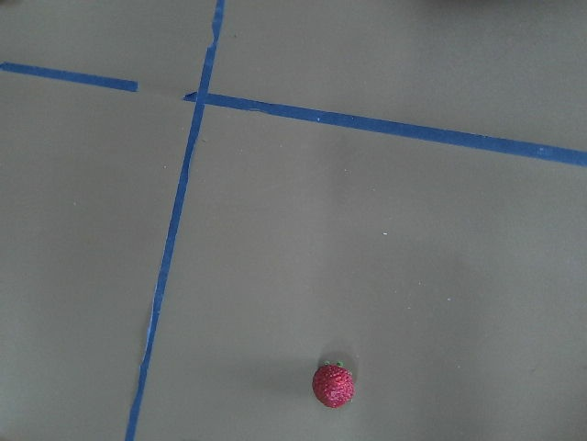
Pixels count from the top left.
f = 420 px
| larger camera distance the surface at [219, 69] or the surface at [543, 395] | the surface at [219, 69] |
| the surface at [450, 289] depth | 31.7 cm |
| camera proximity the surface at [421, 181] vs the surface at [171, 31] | the surface at [421, 181] |
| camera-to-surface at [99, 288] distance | 41.9 cm |
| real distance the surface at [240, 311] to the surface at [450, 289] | 17.5 cm |
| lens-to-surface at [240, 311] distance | 37.0 cm |
